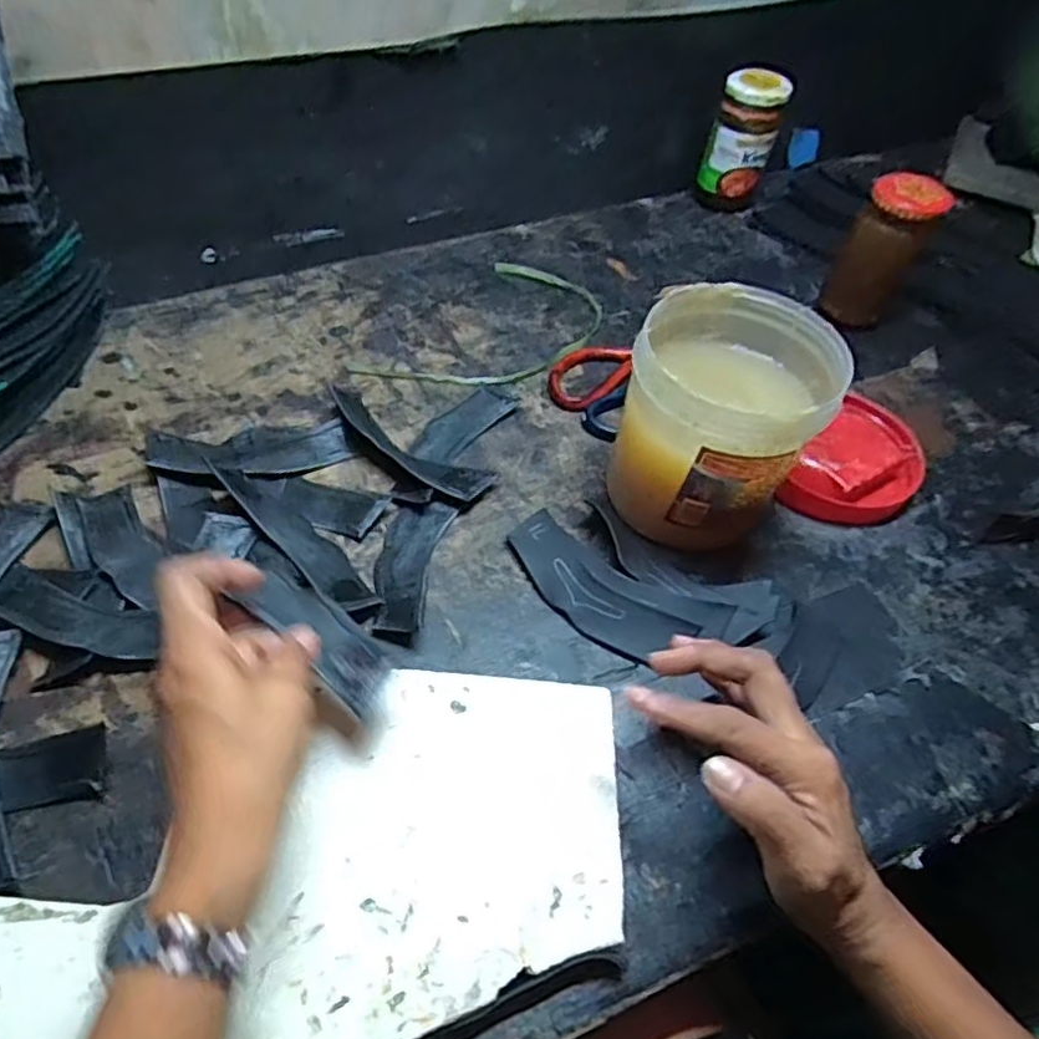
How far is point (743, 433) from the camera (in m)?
0.413
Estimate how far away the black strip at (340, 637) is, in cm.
36.0
